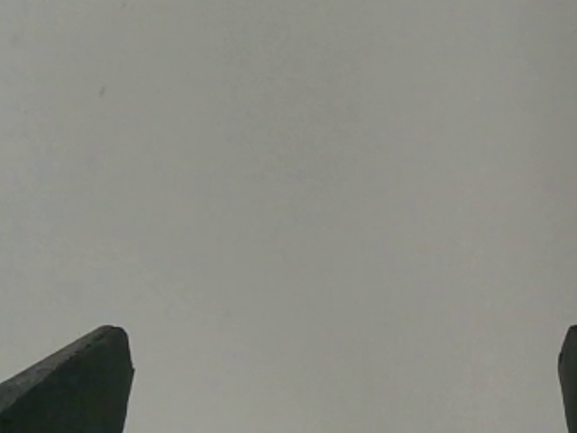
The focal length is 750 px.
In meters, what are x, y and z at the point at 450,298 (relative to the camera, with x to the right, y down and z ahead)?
(0.065, 0.033, 0.293)

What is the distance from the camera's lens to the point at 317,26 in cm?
29.7

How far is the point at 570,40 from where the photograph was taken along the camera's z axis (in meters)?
0.275

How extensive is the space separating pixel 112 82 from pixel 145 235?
0.210 ft

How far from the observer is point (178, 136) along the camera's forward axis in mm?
313

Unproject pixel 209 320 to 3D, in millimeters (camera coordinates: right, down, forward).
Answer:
(-32, 44, 316)

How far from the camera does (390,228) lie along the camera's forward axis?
29.6 centimetres

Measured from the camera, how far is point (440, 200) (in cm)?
29.1

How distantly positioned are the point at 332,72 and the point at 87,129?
0.106m

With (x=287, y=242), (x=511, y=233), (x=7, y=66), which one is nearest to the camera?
(x=511, y=233)

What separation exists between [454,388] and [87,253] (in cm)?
16.4

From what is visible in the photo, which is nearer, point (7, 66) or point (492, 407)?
point (492, 407)

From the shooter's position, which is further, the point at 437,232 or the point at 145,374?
the point at 145,374

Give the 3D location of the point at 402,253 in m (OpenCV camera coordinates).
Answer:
(0.046, 0.015, 0.296)

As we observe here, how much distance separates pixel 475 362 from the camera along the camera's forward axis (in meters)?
0.293

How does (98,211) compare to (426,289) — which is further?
(98,211)

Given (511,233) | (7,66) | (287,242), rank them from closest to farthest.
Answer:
(511,233)
(287,242)
(7,66)

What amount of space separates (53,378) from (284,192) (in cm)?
19.7

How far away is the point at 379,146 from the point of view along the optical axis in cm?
29.5

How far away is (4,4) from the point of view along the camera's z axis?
0.326 m

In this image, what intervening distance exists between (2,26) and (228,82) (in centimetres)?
10.0

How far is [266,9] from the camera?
300 mm

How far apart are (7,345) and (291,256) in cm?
13.5
